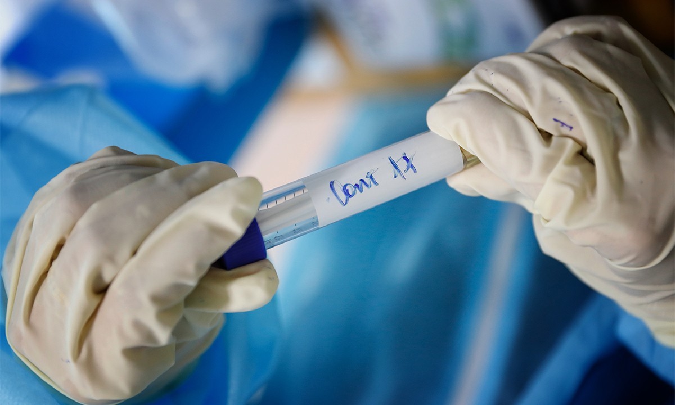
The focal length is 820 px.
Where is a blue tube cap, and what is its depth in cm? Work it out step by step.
Location: (244, 250)
Edges: (219, 268), (262, 234)
Span in pixels = sqrt((262 - 219)^2 + (268 - 234)^2) = 55 px
True span: about 1.9 cm
Distance from the camera = focal length * true span / span in pixels = 820 * 1.9 / 55 = 28.3 cm
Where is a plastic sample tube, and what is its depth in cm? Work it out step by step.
Location: (347, 192)
Edges: (223, 256), (456, 145)
Span in pixels = sqrt((456 - 223)^2 + (256 - 145)^2) = 258 px
True span: about 9.7 cm
Distance from the camera = focal length * true span / span in pixels = 820 * 9.7 / 258 = 30.8 cm
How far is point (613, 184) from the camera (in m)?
0.292
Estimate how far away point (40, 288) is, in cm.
28.5
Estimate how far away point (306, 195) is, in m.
0.301
